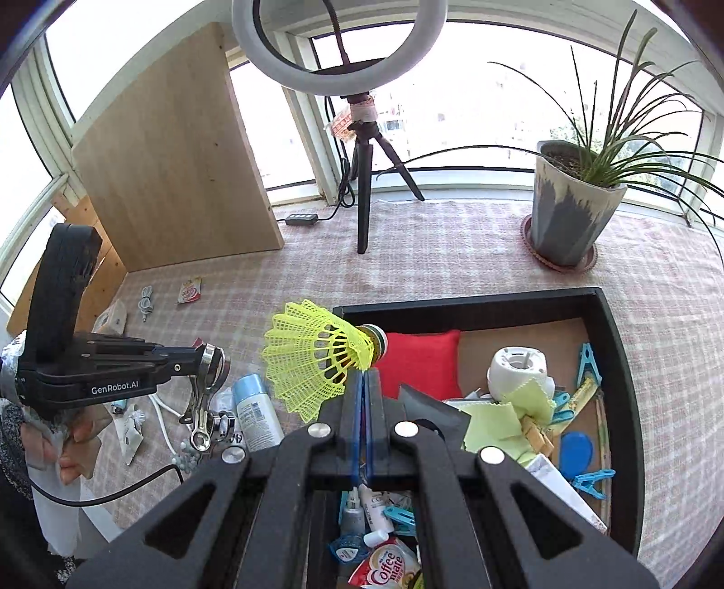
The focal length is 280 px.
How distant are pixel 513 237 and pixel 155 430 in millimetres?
637

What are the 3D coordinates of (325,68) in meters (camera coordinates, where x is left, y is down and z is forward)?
(0.048, -0.311, 0.264)

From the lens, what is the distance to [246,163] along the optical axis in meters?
0.36

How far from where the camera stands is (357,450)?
0.247 ft

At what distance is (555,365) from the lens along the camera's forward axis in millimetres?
262

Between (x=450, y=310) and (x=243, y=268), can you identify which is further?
(x=243, y=268)

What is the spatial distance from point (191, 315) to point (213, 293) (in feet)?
0.19

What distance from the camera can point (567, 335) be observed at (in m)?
0.28

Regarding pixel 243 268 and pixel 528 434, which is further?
pixel 243 268

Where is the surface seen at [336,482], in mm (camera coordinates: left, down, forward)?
(7, 48, 66)

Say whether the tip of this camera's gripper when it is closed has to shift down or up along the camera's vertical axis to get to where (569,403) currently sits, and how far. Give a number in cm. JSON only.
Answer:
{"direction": "down", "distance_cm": 6.6}

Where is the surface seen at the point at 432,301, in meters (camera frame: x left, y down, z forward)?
(-0.079, -0.007, 0.306)

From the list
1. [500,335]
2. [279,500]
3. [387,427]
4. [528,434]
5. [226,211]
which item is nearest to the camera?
[279,500]

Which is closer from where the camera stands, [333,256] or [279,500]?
[279,500]

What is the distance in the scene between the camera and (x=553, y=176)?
0.792 feet

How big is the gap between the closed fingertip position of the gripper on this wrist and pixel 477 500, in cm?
7.9

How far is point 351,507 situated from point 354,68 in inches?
18.87

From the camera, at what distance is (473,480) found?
61 millimetres

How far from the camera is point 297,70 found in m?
0.27

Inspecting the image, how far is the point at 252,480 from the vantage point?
6.2cm

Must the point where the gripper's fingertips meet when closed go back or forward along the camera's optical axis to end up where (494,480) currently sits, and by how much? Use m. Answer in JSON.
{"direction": "back", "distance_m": 0.074}

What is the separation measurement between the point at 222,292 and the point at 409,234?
33.5 cm

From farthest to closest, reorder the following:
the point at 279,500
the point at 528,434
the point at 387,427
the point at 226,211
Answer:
the point at 226,211, the point at 528,434, the point at 387,427, the point at 279,500

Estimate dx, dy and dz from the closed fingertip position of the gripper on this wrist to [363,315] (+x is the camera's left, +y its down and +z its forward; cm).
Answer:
(0.0, -2.8, 19.3)

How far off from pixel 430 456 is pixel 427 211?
1.462 feet

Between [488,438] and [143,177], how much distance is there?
0.67m

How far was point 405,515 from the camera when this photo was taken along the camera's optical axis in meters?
0.19
